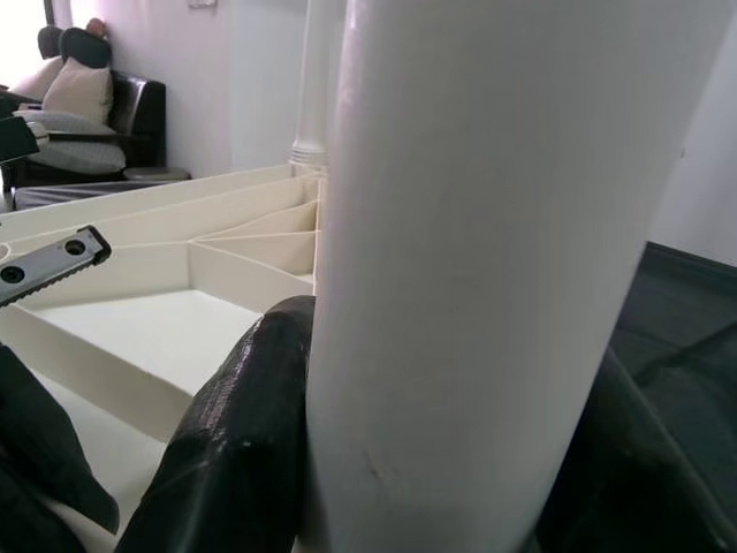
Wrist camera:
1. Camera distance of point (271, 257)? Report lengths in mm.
351mm.
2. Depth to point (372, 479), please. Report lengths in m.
Around 0.06m.
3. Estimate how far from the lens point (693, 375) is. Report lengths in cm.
About 29cm.
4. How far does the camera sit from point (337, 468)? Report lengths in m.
It's about 0.06m away.
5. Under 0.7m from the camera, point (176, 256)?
Yep
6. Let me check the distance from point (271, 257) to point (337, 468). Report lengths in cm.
I get 30cm.
